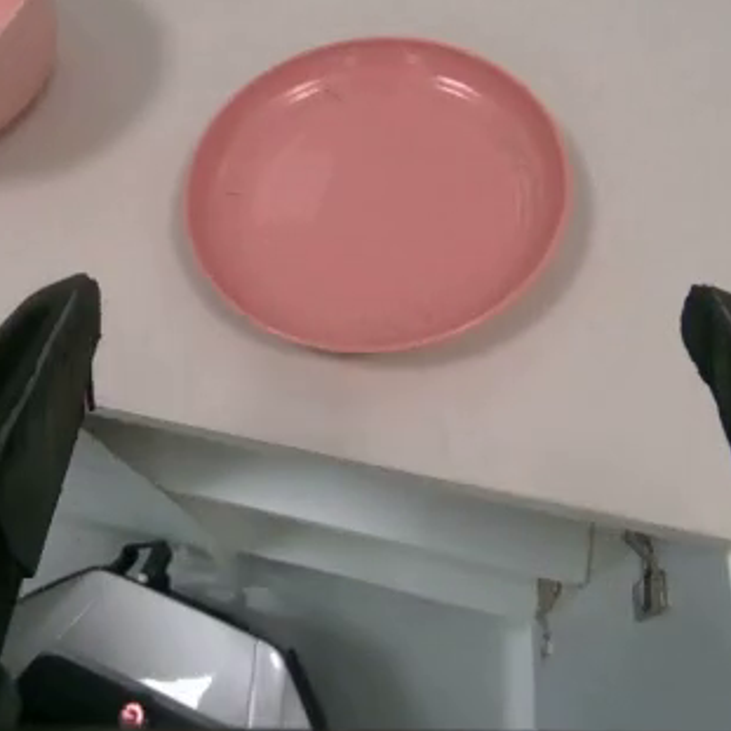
Ignore everything else; how wide is the pink plate at <377, 186>?
(1) 17 cm
(2) 9 cm
1
How far off is the pink plate at <377, 186> from whoever took this picture?
(1) 36 cm
(2) 75 cm
1
